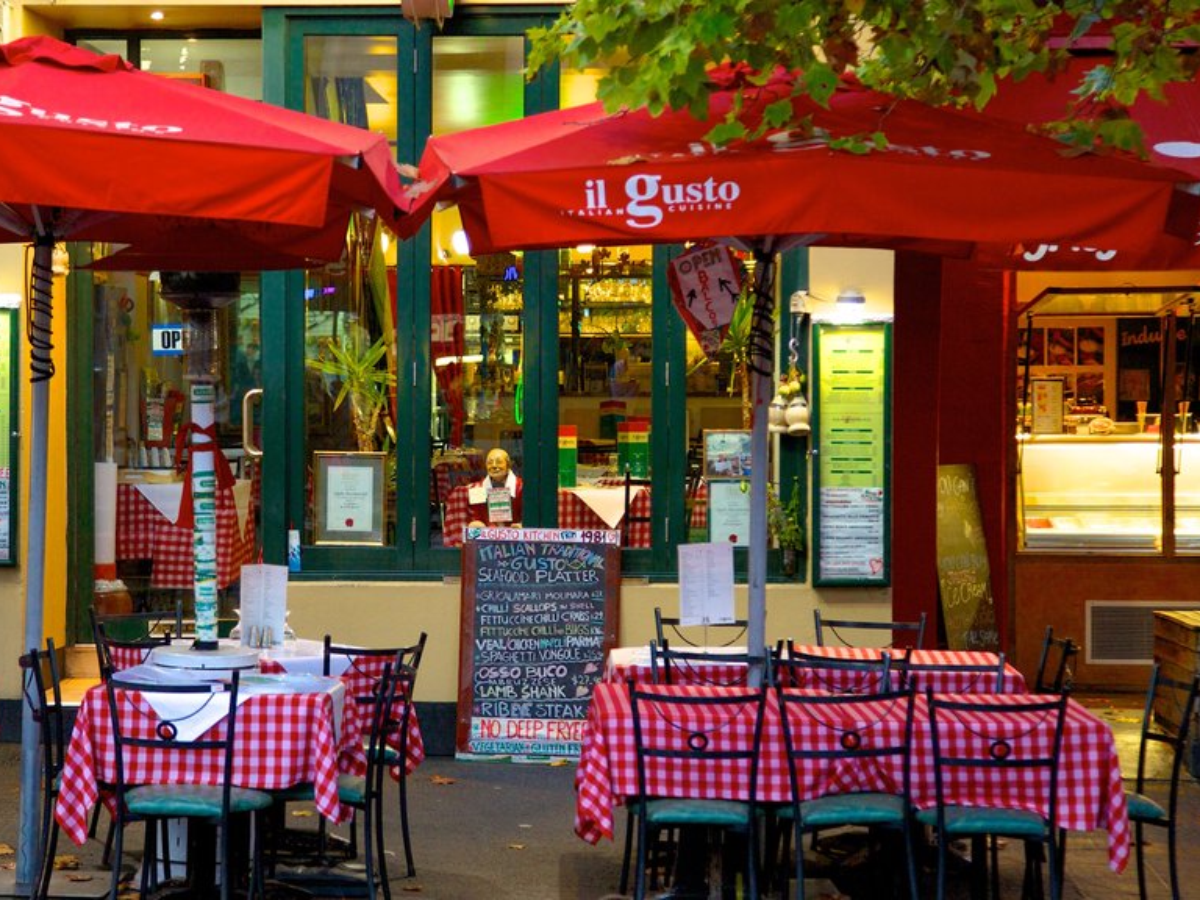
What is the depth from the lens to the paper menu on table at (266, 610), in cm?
771.5
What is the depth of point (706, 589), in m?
7.45
